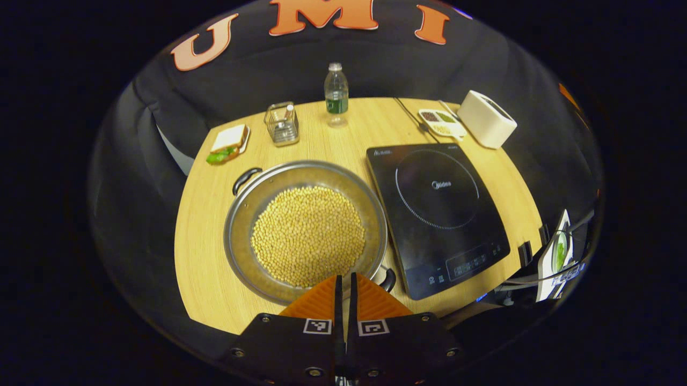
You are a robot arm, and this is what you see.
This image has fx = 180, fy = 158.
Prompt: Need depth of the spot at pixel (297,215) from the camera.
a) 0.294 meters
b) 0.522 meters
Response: a

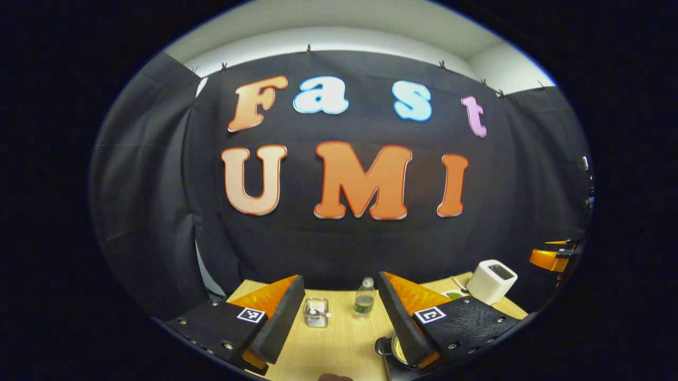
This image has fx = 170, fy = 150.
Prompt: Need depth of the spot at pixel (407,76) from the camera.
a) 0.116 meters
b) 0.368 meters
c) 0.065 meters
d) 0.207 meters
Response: b

